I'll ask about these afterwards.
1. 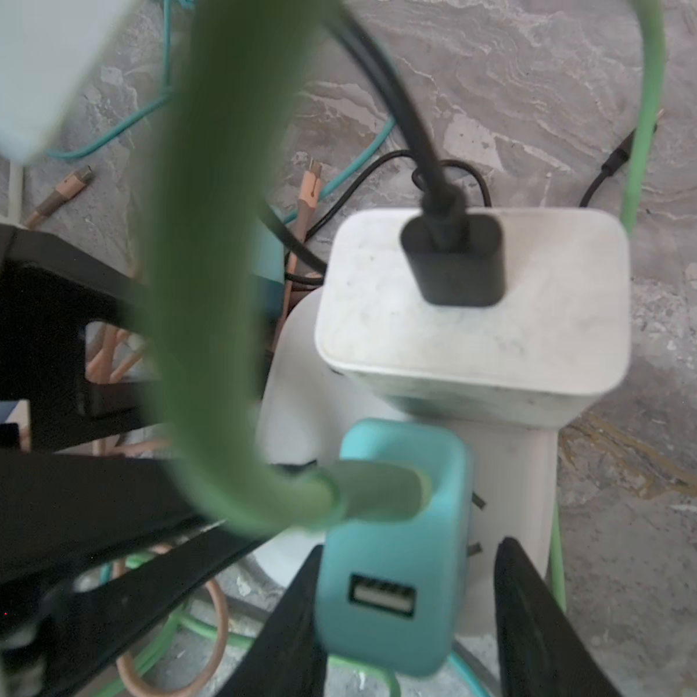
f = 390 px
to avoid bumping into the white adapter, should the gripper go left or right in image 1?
left

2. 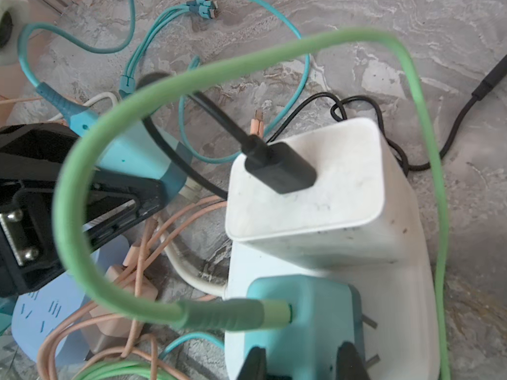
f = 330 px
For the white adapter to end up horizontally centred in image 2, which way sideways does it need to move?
left

